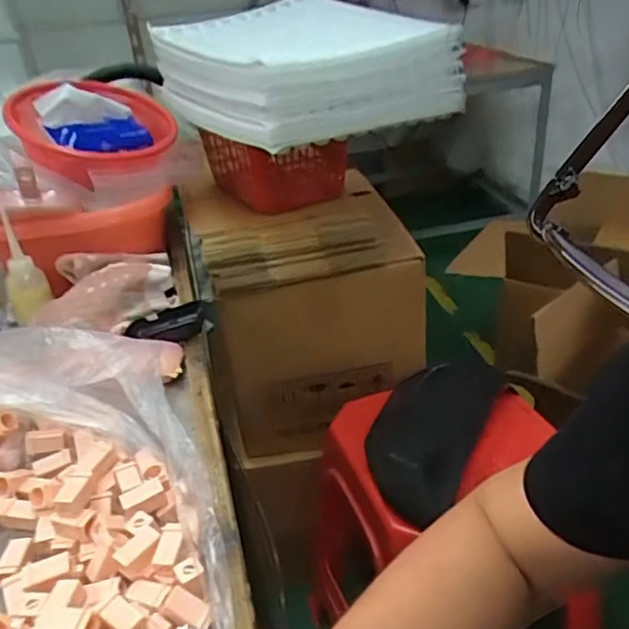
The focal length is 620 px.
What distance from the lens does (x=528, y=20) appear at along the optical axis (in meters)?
2.394

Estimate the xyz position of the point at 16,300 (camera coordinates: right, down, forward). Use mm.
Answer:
(-404, -20, 852)

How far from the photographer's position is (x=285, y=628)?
3.770 feet

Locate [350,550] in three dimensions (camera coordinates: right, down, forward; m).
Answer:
(0.067, 0.433, 1.152)

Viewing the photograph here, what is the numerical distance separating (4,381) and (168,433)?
0.165m

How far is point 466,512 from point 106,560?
0.279 meters

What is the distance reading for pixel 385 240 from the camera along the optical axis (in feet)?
2.977

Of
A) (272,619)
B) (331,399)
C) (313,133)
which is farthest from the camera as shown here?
(272,619)

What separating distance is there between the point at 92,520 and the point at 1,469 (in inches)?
5.65

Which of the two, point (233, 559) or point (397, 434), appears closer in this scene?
point (233, 559)

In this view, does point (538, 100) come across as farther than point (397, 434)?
Yes

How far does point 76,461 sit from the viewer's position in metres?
0.614

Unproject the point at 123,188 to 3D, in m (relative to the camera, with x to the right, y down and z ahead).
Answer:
(-0.271, -0.178, 0.886)

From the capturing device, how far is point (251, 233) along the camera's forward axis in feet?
2.930

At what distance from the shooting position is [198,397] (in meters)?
0.666

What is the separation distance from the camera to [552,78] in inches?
78.95

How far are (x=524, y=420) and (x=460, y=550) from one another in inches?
18.81

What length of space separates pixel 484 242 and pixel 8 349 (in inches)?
50.51

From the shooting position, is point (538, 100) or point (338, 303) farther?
point (538, 100)

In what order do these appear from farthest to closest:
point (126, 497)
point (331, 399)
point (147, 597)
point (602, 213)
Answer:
point (602, 213), point (331, 399), point (126, 497), point (147, 597)

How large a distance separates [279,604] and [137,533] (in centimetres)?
73.1

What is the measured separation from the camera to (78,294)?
803 mm

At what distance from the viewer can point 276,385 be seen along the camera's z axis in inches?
37.76
